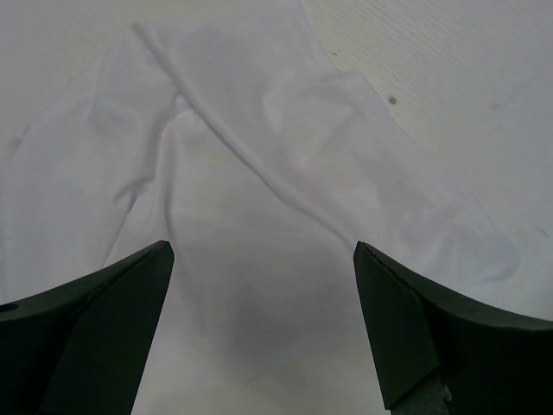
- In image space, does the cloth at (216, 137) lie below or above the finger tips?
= above
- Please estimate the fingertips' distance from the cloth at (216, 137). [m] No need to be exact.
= 0.14
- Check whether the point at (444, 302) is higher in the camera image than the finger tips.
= no
